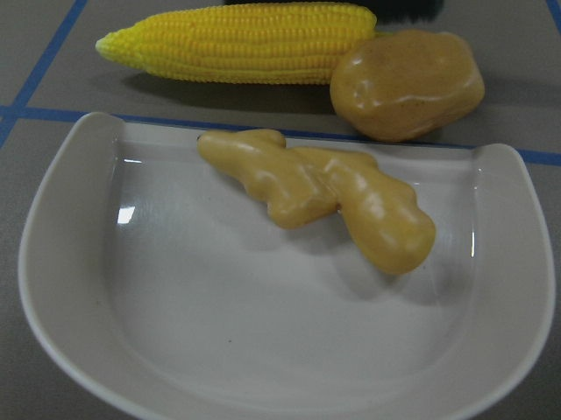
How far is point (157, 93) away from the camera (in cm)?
27.9

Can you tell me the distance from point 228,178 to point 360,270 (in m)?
0.09

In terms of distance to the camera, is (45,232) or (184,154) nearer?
(45,232)

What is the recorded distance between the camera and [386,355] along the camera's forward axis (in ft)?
0.62

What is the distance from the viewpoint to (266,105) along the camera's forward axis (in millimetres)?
271

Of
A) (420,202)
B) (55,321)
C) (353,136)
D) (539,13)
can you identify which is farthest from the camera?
(539,13)

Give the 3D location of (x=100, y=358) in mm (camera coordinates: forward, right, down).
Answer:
(171, -76, 62)

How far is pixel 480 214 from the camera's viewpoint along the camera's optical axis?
0.744 ft

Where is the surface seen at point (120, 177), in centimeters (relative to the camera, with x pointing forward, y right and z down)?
(24.0, -9.4, -2.1)

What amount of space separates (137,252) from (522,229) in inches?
7.59

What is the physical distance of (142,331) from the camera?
0.637 ft

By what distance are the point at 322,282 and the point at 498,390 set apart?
89 mm

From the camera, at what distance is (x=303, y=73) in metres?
0.25

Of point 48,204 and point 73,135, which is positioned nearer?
point 48,204

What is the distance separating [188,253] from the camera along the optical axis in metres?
0.22

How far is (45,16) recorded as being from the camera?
0.33m

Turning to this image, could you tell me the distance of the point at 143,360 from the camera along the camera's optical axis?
18.7 centimetres

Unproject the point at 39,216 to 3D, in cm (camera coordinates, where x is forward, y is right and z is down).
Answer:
(18.7, -11.1, 0.2)

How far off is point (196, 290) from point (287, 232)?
0.06m

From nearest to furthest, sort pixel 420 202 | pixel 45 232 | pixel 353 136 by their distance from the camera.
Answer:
pixel 45 232 < pixel 420 202 < pixel 353 136

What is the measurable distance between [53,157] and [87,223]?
6.7 centimetres

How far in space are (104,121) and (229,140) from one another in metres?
0.08

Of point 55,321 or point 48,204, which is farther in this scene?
point 48,204
